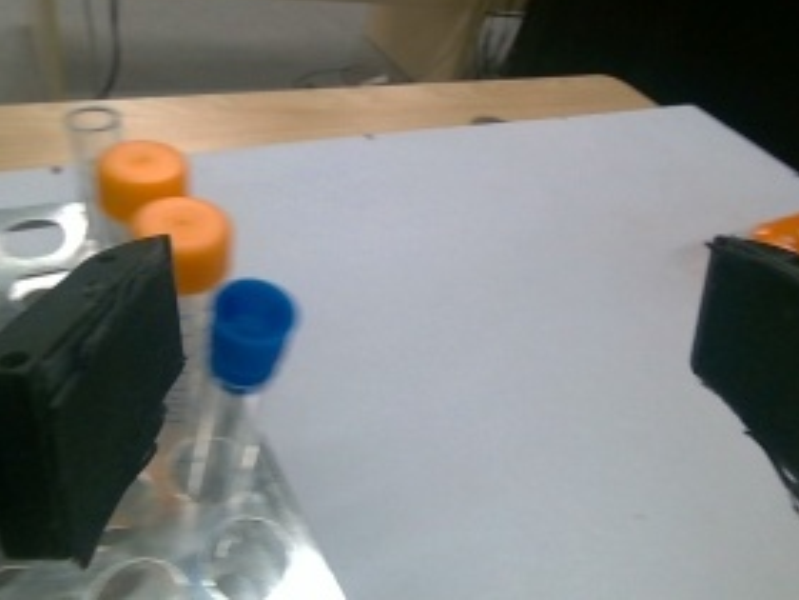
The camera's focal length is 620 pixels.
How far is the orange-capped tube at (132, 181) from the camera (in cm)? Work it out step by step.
Actual span ≈ 1.9 cm
Endpoints: (98, 181), (186, 181)
Span in pixels = 186 − 98 = 88 px
Depth = focal length × actual span ÷ span in pixels = 620 × 1.9 ÷ 88 = 13.4 cm
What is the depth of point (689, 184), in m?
0.495
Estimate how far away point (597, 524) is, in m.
0.247
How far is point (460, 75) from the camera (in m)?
1.956
